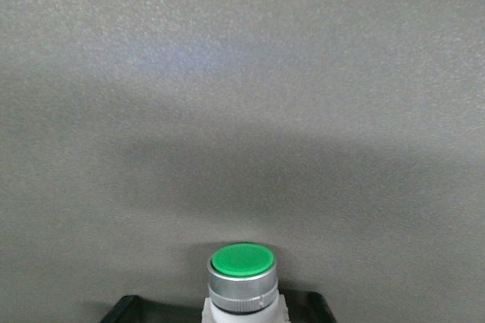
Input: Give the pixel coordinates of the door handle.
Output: not in the image
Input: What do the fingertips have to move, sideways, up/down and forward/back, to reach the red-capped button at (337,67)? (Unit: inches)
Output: no red-capped button visible
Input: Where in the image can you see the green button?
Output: (240,318)
